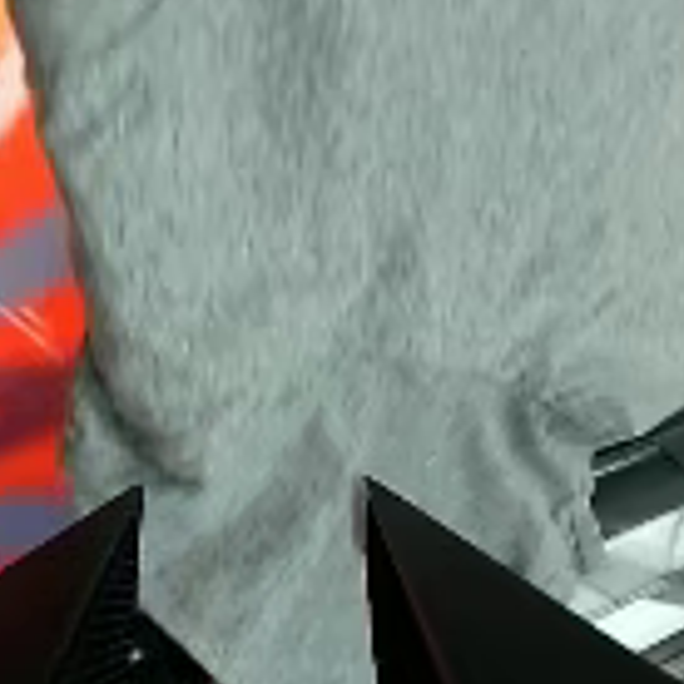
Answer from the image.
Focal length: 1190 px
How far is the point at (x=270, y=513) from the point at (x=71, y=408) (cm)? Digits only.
7.3

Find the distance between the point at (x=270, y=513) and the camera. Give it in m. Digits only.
0.339

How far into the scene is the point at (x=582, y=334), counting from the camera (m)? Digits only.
0.412

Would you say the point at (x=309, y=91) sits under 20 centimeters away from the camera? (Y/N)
N

